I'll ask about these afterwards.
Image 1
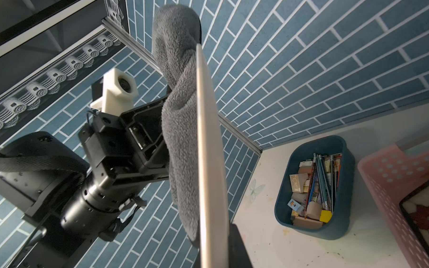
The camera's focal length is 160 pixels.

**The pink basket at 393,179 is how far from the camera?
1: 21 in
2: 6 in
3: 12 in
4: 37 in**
3

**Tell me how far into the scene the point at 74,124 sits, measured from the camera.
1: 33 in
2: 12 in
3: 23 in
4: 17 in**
3

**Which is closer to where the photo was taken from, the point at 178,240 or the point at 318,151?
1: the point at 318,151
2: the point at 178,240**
1

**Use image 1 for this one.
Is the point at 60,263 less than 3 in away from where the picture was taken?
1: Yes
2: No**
2

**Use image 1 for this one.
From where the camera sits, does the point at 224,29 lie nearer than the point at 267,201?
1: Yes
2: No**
1

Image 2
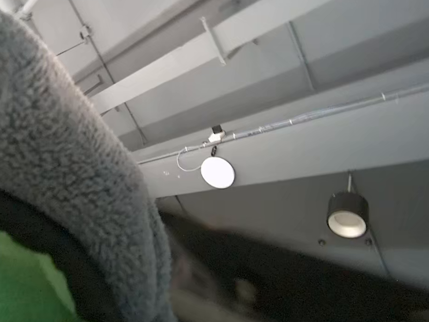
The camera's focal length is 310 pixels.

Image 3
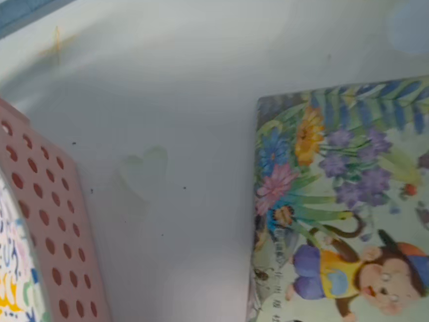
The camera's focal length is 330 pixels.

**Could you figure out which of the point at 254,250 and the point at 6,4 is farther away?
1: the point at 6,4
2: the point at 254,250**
1

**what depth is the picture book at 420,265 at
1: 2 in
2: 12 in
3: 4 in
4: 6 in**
4

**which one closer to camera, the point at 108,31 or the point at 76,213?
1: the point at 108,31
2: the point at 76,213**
2

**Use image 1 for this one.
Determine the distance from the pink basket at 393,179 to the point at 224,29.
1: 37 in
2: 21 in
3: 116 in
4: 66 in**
2

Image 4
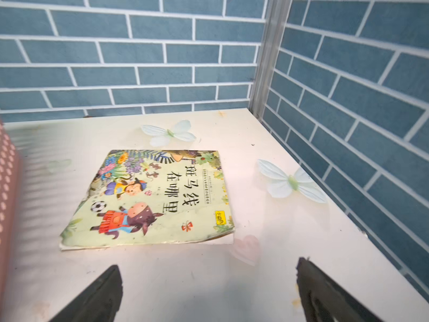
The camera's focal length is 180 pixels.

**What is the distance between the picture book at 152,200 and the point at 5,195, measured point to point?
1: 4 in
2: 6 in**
2

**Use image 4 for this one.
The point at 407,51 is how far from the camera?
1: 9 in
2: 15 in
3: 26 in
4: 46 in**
1

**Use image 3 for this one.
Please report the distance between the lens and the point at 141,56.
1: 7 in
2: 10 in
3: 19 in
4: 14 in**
2

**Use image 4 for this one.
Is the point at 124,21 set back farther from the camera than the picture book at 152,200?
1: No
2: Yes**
2

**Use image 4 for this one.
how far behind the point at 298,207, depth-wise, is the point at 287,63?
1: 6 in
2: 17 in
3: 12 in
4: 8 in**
1

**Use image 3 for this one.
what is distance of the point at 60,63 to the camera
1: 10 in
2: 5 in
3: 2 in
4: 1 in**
1

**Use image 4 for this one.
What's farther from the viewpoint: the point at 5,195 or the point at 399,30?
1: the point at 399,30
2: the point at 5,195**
1

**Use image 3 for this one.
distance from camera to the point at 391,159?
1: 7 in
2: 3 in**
1

